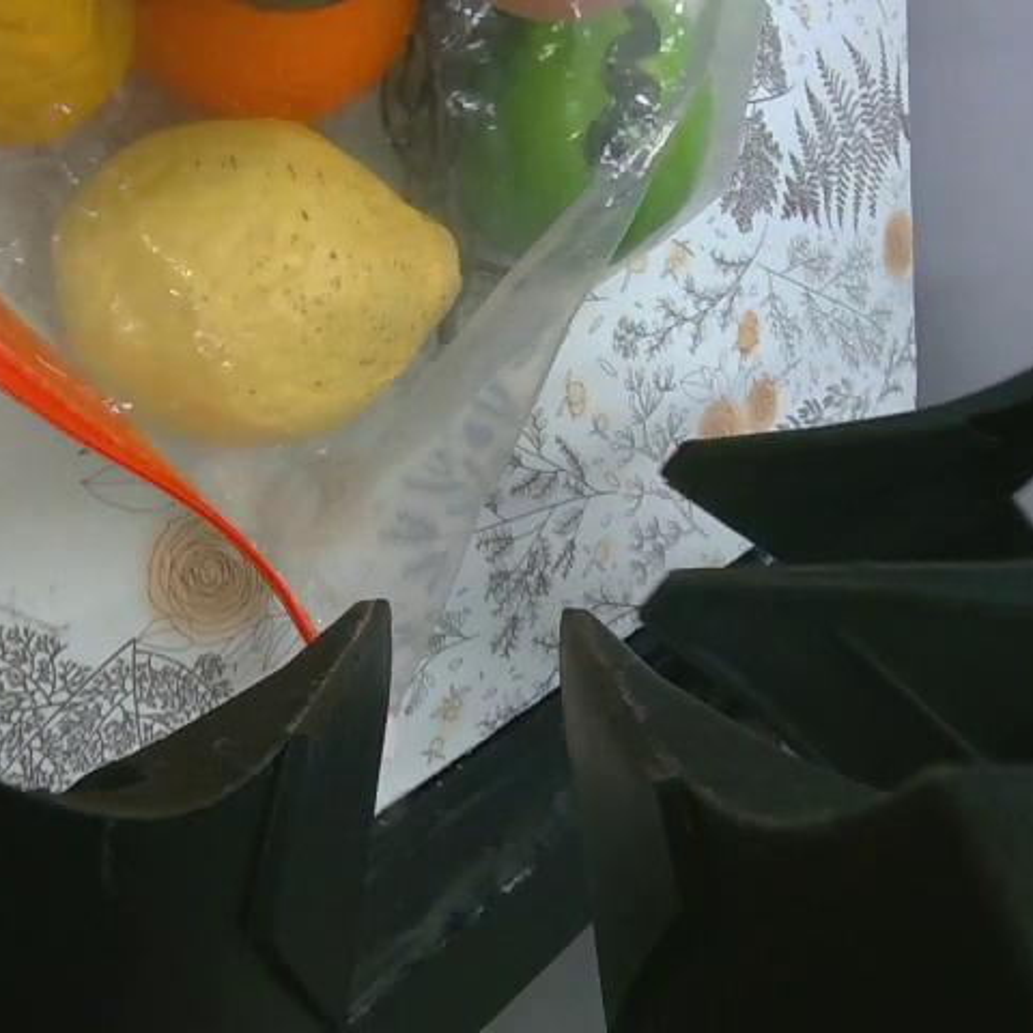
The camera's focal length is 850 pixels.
### Say the depth of the yellow lemon at (250, 285). Give it in millimetres. A rough figure will do.
164 millimetres

### Am I right that the yellow lemon at (250, 285) is wider than 110 millimetres?
nope

### Which one is closer up, the bag or the green ball?
the bag

